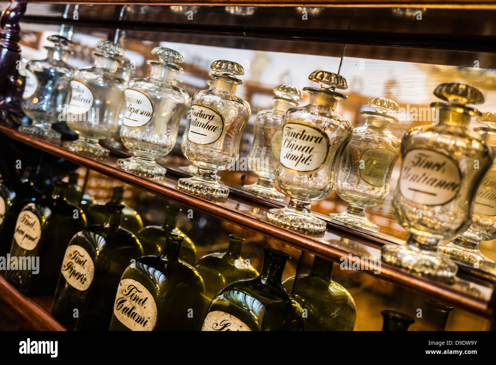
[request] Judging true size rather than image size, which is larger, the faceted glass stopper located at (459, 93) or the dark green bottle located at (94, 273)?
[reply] the dark green bottle
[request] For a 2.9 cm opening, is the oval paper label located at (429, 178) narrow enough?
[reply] no
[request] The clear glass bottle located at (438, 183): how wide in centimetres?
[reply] 8.7 cm
